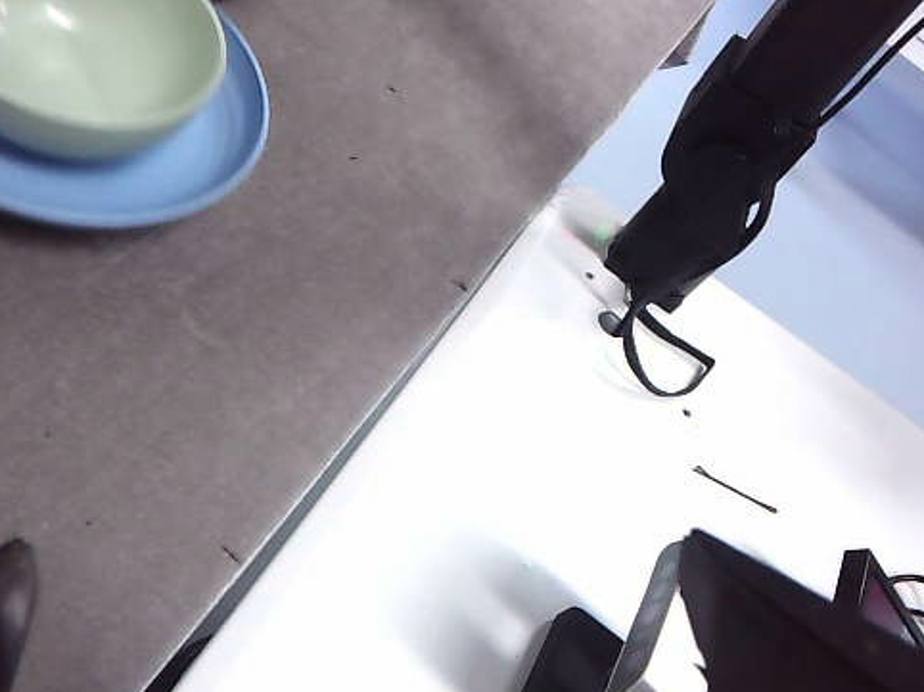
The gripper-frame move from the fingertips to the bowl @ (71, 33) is sixteen centimetres left, seven centimetres up and forty-one centimetres forward.
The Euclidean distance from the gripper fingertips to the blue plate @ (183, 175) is thirty-eight centimetres.
